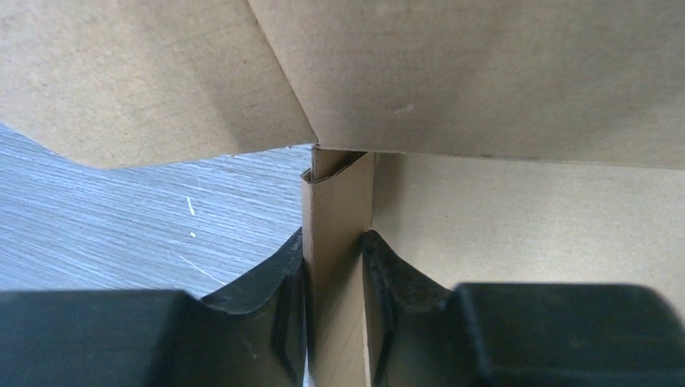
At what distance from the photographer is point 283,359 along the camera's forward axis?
0.078m

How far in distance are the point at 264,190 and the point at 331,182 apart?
80 millimetres

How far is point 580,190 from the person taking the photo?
0.438 feet

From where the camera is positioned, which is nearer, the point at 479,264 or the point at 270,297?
the point at 270,297

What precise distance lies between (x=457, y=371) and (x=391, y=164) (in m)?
0.118

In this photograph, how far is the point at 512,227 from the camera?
0.145 metres

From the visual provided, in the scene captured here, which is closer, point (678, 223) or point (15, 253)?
point (678, 223)

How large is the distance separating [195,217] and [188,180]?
0.021m

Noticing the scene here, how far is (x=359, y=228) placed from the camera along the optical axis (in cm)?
13.6

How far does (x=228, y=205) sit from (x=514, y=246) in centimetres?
13.9

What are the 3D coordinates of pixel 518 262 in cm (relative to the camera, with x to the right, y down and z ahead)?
(7.5, 2.9, 14.8)

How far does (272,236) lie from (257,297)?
0.107m

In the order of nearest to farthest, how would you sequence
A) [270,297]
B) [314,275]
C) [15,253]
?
[270,297]
[314,275]
[15,253]

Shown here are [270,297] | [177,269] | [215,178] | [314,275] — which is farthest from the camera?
[177,269]

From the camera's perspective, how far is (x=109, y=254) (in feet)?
0.738

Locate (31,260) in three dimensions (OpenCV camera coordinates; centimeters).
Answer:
(-22.7, 4.9, 25.2)

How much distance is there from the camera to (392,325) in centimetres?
6.6

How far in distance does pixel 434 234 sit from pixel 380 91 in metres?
0.100

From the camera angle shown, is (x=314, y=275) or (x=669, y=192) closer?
(x=314, y=275)

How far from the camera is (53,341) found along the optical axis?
0.031 meters

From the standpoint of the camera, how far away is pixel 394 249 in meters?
0.164

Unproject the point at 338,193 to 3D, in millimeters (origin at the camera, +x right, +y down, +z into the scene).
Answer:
(-1, 0, 110)

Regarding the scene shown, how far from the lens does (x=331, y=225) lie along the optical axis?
10.9cm
